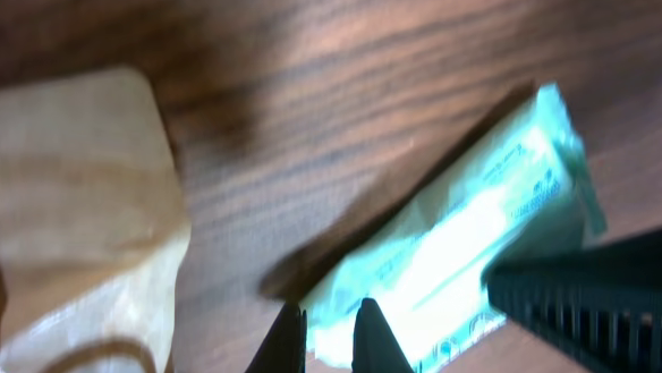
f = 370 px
The estimated depth of point column 597, row 111 from the camera is 14.9 cm.
From where the picture was taken, point column 84, row 107 is about 9.4 cm away.
Measured from the camera, point column 626, row 119 is 15.7 cm away.
Point column 120, row 76 is at a depth of 9.3 cm.
The additional distance from the camera to point column 565, row 106, beyond point column 238, row 191, is 2.4 cm.
